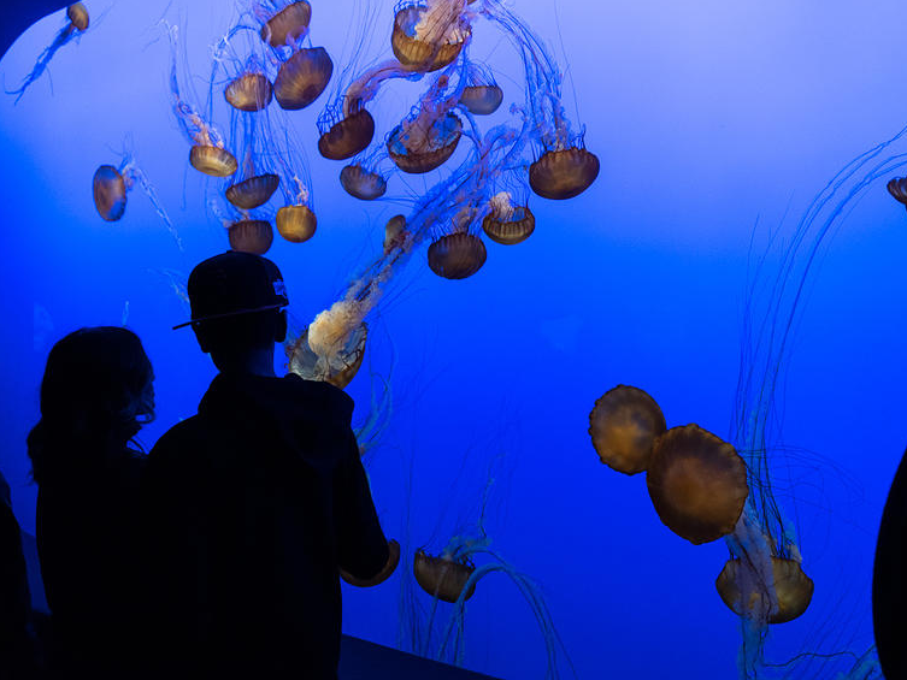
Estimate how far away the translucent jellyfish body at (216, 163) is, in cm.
306.8
